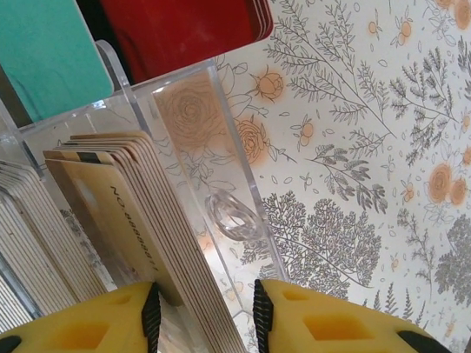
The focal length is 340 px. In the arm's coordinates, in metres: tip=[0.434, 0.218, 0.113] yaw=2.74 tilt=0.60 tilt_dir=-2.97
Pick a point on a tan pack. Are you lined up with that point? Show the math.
Tan pack: at (127, 210)
Spot straight below the gripper: (206, 295)
Offset right in the picture ≈ -0.020 m
Offset up in the picture ≈ 0.026 m
Picture right, in the arm's axes = (cos(yaw), sin(yaw)) = (cos(2.74), sin(2.74)) = (-0.920, 0.391)
Picture up, in the arm's axes = (-sin(yaw), cos(yaw)) = (-0.391, -0.920)
Move = offset right * picture right + offset up * picture up = -0.020 * (-0.920, 0.391) + 0.026 * (-0.391, -0.920) = (0.008, -0.032) m
Goal = tip + move = (0.434, 0.218) + (0.008, -0.032) = (0.442, 0.186) m
Distance to move = sqrt(0.008^2 + (-0.032)^2) = 0.033 m
Lined up (within 0.02 m)? 0.033 >= 0.02, so no
